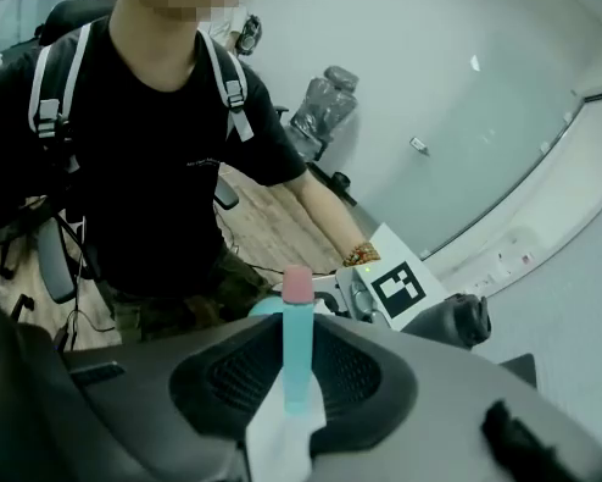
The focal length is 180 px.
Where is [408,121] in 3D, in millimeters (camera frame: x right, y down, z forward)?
(986, -1058, 1326)

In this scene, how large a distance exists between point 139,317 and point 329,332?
0.542 meters

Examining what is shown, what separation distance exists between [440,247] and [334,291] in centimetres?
187.0

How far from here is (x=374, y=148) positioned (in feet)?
5.378

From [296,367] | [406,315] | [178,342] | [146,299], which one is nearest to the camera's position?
[178,342]

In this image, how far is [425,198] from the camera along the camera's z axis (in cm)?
151.7

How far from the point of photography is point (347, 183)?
2002 millimetres

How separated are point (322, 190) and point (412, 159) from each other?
61.31 inches

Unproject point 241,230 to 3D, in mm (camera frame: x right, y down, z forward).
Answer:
(-455, -81, 1371)

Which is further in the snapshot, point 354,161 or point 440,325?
point 354,161

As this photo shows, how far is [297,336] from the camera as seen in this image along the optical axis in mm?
103

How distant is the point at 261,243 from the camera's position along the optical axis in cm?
138.2

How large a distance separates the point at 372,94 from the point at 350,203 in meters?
1.176

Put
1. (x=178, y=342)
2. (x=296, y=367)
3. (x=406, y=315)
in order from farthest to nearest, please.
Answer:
(x=406, y=315)
(x=296, y=367)
(x=178, y=342)

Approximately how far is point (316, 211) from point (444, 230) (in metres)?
1.706

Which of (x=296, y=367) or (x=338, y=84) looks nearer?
(x=296, y=367)

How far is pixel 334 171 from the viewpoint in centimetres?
204.4

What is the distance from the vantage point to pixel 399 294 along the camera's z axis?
0.668 feet

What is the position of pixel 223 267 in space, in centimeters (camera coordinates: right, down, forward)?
(-24.9, 8.9, 56.7)

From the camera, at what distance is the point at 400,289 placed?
0.670ft

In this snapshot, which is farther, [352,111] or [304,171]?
[352,111]

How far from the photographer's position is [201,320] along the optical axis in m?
0.918

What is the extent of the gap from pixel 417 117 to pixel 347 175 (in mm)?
922
